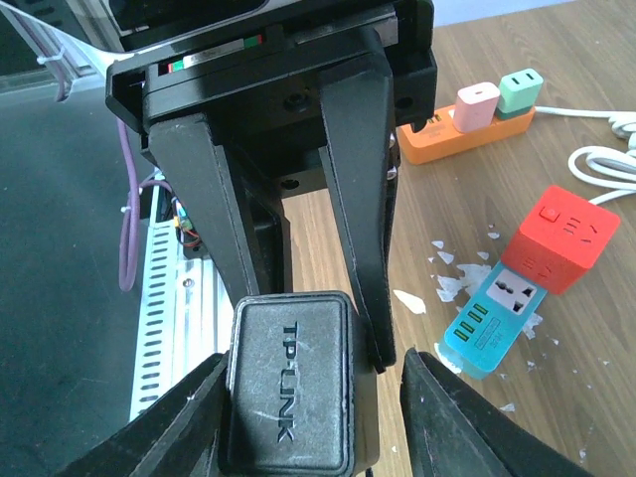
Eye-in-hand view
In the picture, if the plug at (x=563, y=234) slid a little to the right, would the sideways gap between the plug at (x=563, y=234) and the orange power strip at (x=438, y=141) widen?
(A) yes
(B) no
(A)

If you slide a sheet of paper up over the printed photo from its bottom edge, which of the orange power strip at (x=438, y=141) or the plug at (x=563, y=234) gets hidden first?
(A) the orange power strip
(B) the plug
(B)

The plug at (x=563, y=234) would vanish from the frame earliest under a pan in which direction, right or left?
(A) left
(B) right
(A)

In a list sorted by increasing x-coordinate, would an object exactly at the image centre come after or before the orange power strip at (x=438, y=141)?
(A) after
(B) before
(B)

